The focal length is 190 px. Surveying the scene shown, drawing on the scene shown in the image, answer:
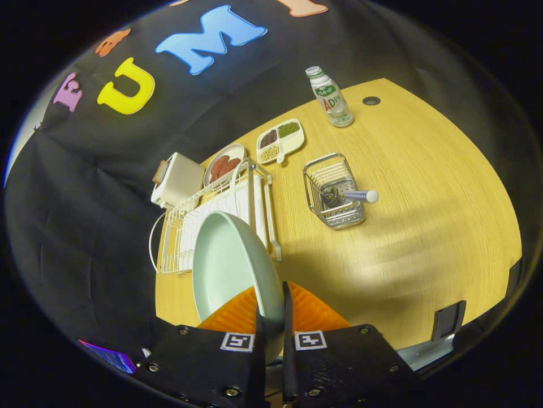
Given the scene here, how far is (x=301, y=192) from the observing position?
1.310ft

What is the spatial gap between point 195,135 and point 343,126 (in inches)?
25.33

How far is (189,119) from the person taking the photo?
0.674m

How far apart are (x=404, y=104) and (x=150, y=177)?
1.212m

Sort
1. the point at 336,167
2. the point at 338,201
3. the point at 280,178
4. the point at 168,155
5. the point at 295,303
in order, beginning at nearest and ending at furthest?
the point at 295,303 → the point at 338,201 → the point at 336,167 → the point at 280,178 → the point at 168,155

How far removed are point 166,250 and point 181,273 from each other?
102 mm

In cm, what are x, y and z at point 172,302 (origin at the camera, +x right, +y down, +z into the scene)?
(-36.3, 39.8, 50.7)

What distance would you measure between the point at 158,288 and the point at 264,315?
0.795 metres

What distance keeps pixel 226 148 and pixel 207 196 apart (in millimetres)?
228

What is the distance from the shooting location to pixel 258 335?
0.067m

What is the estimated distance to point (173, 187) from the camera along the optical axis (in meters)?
0.564

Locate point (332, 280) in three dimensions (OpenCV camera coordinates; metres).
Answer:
(0.099, 0.143, 0.267)

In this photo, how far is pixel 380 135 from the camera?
340 millimetres

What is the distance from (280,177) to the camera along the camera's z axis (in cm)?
46.0

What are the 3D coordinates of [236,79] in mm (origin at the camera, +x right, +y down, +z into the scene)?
(-137, -547, 543)

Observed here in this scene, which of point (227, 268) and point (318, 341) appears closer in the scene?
point (318, 341)

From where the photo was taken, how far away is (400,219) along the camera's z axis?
9.89 inches

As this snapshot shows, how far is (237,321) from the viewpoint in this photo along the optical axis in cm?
8.1

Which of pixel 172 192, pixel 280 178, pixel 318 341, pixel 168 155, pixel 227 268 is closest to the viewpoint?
pixel 318 341

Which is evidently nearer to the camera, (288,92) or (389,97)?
(389,97)

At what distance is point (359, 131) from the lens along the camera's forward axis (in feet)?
1.251

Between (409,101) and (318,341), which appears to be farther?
(409,101)

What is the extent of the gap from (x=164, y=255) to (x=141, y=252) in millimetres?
505
